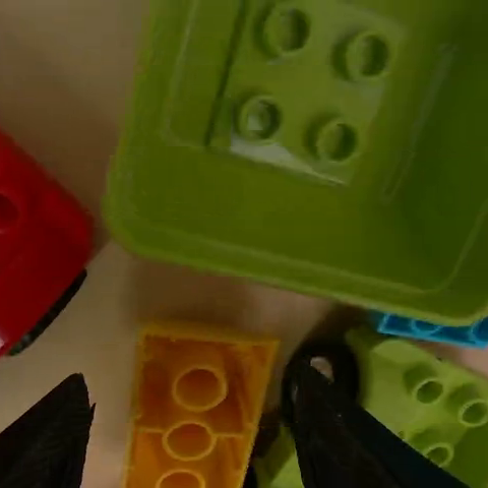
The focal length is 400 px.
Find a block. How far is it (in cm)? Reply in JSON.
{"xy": [200, 375], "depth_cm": 10.1}
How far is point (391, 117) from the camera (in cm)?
8.3
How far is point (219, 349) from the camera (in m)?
0.102
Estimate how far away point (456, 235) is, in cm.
7.0
